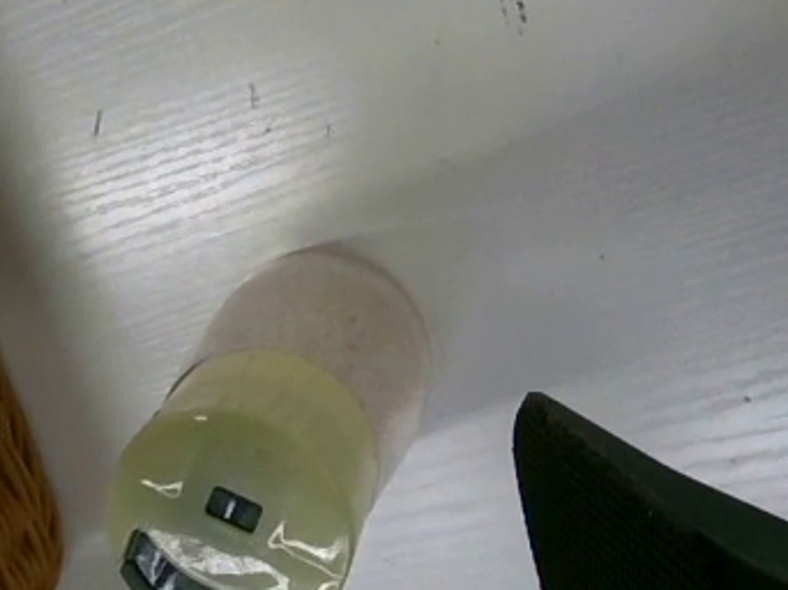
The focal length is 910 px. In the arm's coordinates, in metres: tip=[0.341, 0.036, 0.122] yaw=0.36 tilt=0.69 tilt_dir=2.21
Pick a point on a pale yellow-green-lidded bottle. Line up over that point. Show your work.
Pale yellow-green-lidded bottle: at (245, 494)
Where the gripper would land: (271, 379)
Offset right in the picture ~ -0.001 m
Offset up in the picture ~ -0.018 m
Picture right, in the arm's axes = (cos(yaw), sin(yaw)) = (cos(0.36), sin(0.36)) = (0.936, 0.352)
Picture up, in the arm's axes = (-sin(yaw), cos(yaw)) = (-0.352, 0.936)
Move = offset right * picture right + offset up * picture up = -0.001 * (0.936, 0.352) + (-0.018) * (-0.352, 0.936) = (0.005, -0.017) m
New position = tip + move = (0.341, 0.036) + (0.005, -0.017) = (0.346, 0.019) m
Distance to move = sqrt(0.005**2 + (-0.017)**2) = 0.018 m
Already lined up (within 0.02 m)? 0.018 < 0.02, so yes
